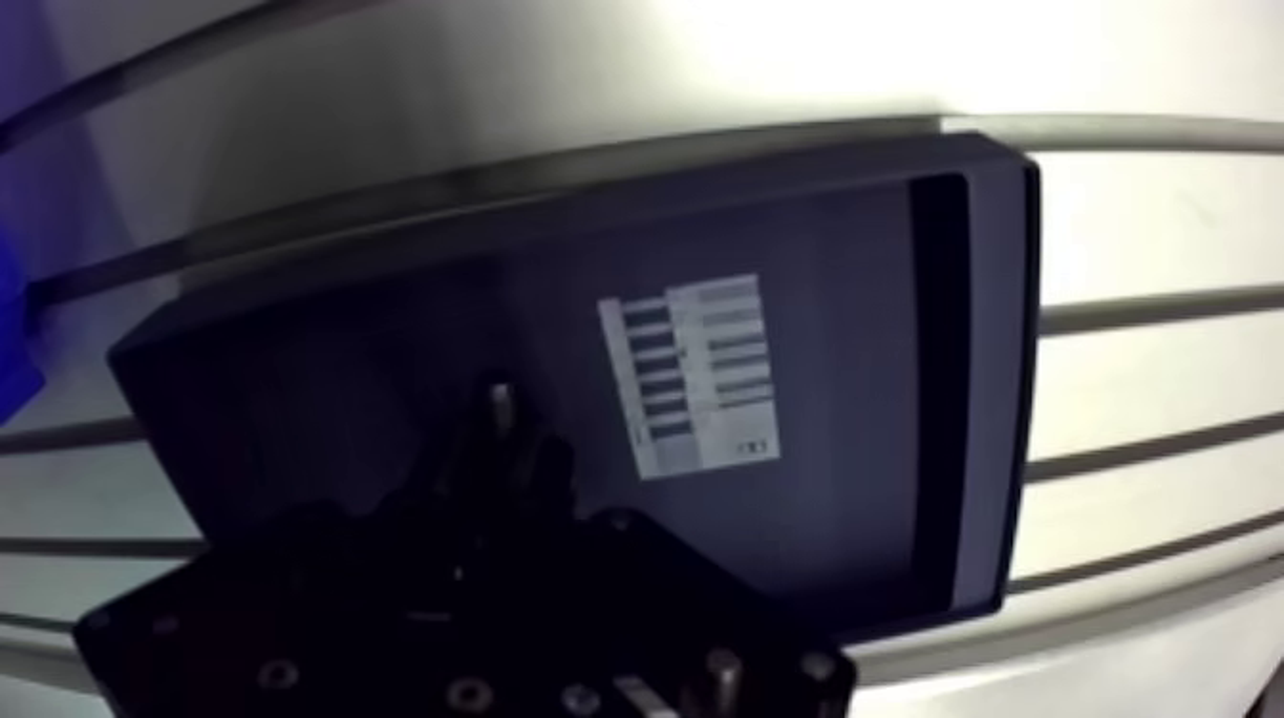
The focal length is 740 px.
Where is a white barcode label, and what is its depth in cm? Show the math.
Location: (684, 335)
Opposite edges: (617, 390), (768, 365)
Span in pixels = √((768 - 617)² + (390 - 365)²) = 153 px
Physical span ≈ 3.6 cm
Depth = focal length × physical span / span in pixels = 740 × 3.6 / 153 = 17.4 cm
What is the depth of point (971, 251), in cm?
13.0
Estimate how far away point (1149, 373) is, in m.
0.18
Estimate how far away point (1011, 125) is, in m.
0.15
